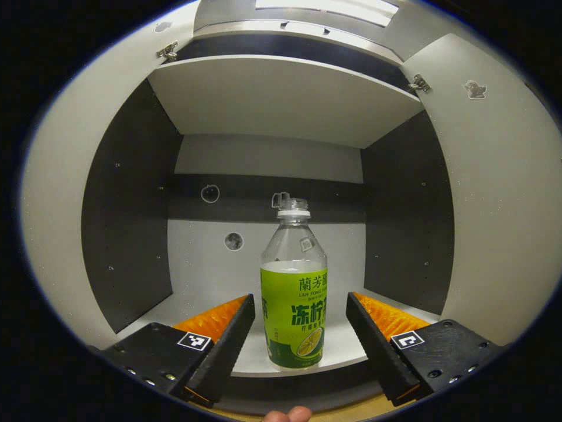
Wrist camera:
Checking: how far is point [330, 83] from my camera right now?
0.219 m.
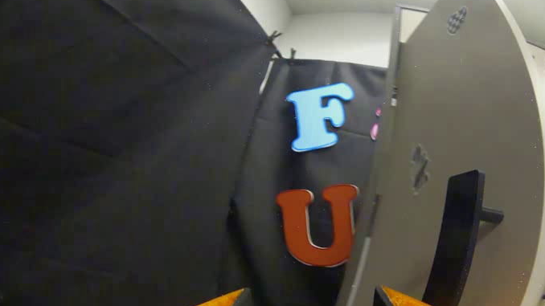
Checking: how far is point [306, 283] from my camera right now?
0.743 m.
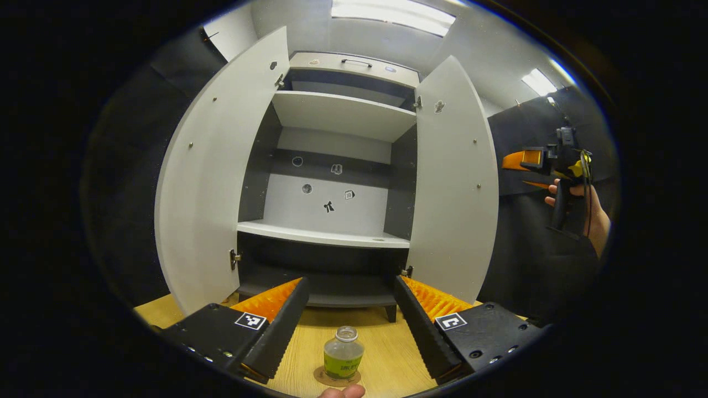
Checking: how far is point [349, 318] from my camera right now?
0.453 m.
